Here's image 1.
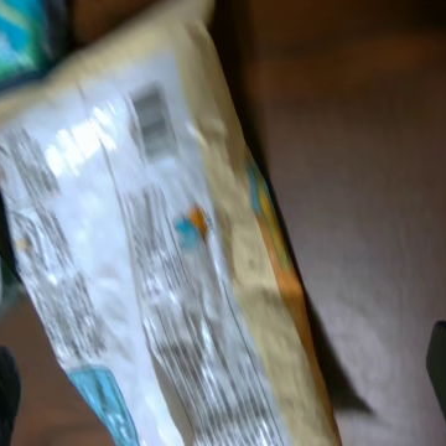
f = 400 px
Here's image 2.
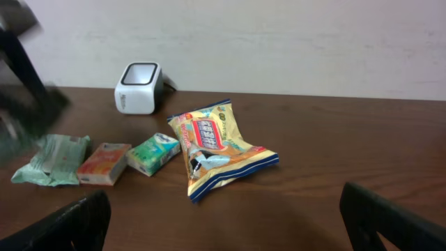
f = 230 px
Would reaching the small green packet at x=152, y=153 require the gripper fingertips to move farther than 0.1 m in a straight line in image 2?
yes
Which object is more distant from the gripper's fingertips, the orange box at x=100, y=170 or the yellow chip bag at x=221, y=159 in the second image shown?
orange box
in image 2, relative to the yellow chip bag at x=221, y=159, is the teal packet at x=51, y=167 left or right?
left
